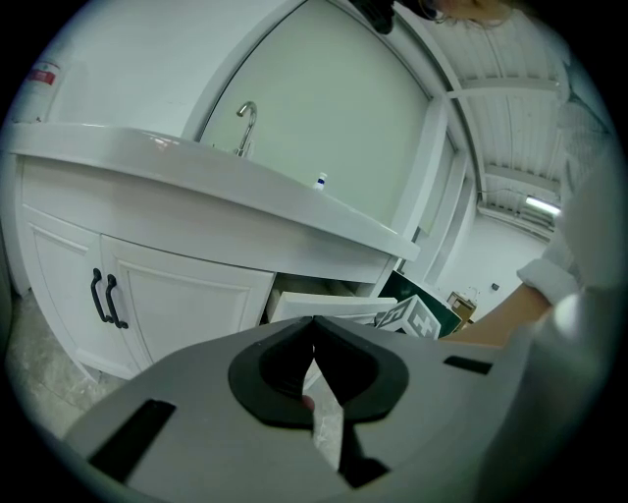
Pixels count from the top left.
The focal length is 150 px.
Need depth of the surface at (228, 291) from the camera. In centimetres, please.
22.4 cm.

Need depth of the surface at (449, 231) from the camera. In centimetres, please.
221.5 cm.

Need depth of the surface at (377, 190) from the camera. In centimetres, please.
110.2 cm.

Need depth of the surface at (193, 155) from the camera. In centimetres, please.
11.2 cm.

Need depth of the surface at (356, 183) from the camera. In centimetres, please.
99.4 cm.

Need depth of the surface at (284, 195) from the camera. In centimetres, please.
16.9 cm.

